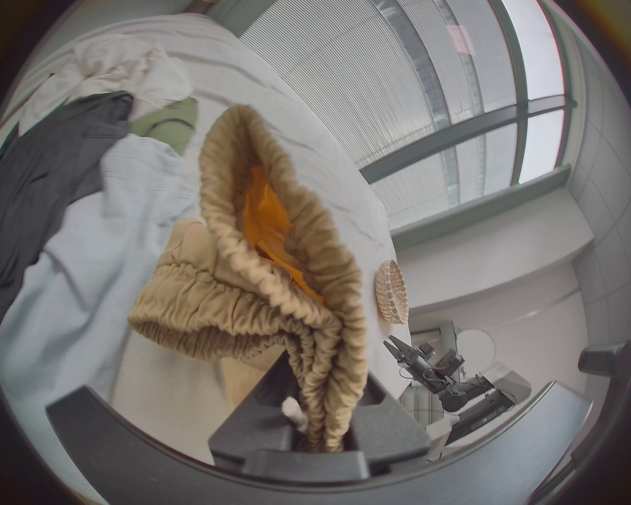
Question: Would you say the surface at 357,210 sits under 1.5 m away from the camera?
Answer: yes

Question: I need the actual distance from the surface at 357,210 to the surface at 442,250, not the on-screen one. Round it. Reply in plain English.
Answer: The estimated distance from the surface at 442,250 to the surface at 357,210 is 1.6 m.

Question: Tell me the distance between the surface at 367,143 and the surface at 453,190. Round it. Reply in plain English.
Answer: Straight-line distance, the surface at 367,143 to the surface at 453,190: 1.0 m.

